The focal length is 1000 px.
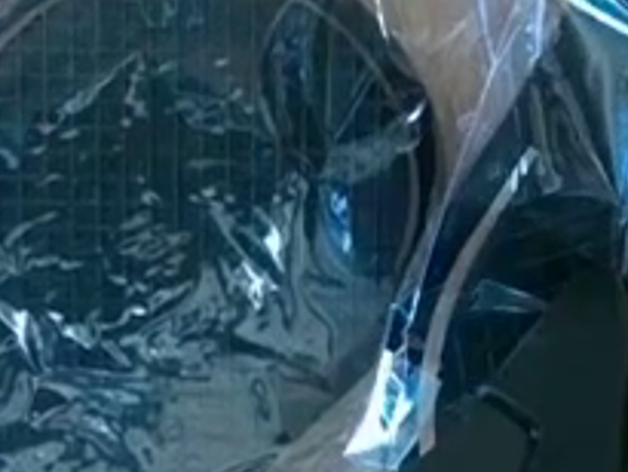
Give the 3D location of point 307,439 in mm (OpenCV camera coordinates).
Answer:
(0, 28, 146)

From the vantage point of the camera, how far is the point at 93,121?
0.144 m

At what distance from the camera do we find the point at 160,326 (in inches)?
5.76

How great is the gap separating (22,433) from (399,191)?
62 mm

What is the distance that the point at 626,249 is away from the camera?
0.112 meters

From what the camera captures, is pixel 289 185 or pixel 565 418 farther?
pixel 289 185

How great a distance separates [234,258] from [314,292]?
12 mm

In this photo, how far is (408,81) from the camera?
13.9cm

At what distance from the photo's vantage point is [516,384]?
0.076m

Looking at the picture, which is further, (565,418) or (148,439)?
(148,439)

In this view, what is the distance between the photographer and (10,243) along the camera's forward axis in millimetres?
148

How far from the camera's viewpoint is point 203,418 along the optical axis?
0.484 ft

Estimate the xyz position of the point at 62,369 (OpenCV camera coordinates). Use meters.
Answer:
(-0.033, 0.018, 0.149)

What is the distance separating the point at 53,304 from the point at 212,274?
0.87 inches

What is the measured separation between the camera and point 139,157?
14.4 cm

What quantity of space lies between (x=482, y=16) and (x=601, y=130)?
1.58 inches
